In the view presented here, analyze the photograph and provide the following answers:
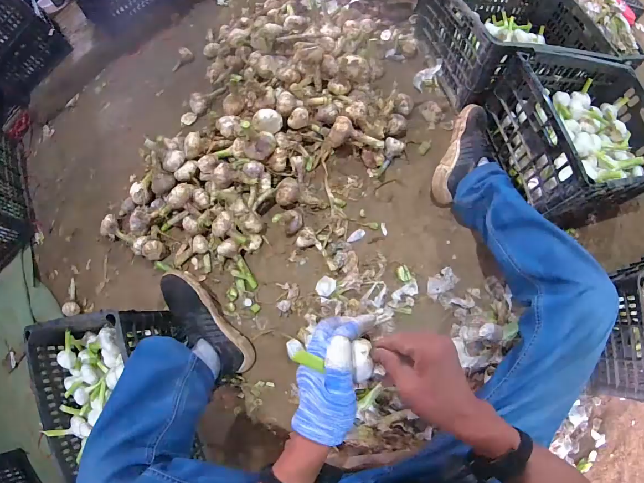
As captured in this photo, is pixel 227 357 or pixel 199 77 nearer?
pixel 227 357

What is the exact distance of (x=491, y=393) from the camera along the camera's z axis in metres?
0.408

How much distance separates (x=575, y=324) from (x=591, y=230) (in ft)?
1.847

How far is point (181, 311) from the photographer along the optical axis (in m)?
0.662

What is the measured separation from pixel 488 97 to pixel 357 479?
0.816m

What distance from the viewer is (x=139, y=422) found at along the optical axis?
1.179 ft

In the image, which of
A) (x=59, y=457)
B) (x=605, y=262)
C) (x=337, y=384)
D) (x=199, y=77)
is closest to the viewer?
(x=337, y=384)

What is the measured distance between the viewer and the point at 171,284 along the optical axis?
659mm

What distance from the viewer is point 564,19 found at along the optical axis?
2.251 feet

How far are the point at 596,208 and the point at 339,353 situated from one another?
0.892 meters

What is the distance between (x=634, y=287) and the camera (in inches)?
18.40

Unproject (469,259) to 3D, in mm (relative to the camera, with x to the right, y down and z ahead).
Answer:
(325, 36, 699)

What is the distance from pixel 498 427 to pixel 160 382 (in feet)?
1.551

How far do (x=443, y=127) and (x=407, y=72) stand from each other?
19.6 centimetres

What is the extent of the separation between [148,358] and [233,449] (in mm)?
326

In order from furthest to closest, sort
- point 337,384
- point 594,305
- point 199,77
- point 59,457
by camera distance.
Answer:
point 199,77 → point 59,457 → point 594,305 → point 337,384

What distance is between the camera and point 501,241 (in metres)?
0.554

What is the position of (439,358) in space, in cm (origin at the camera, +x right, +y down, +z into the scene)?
(11.1, 10.9, 29.5)

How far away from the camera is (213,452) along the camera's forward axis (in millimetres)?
646

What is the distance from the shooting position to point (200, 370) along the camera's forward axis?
0.548m

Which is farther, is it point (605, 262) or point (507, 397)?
point (605, 262)

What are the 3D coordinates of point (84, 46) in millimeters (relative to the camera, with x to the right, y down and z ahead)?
(-827, -698, 828)

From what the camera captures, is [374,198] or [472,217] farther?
[374,198]
